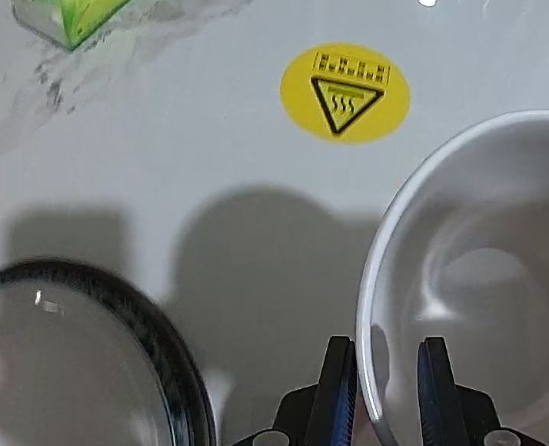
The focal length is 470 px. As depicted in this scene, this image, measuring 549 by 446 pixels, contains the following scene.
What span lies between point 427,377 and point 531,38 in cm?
40.6

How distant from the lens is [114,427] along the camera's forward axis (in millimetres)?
247

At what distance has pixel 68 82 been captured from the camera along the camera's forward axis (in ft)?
1.166

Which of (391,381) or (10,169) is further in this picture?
(10,169)

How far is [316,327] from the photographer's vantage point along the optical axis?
0.902 ft

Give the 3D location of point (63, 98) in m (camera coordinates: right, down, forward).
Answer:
(-0.175, -0.097, 0.349)

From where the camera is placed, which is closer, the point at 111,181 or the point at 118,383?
the point at 118,383

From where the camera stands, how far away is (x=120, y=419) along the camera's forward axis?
248mm

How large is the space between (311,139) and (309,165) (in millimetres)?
22

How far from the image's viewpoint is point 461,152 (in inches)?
4.45

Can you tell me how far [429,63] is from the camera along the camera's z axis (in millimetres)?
358

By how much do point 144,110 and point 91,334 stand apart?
17.0 cm

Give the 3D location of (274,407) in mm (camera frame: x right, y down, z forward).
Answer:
(-3, 105, 257)

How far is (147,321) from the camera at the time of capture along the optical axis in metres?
0.253

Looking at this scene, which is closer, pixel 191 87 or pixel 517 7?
pixel 191 87

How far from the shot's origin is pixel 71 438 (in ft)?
0.799

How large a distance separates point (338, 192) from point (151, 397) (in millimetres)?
174
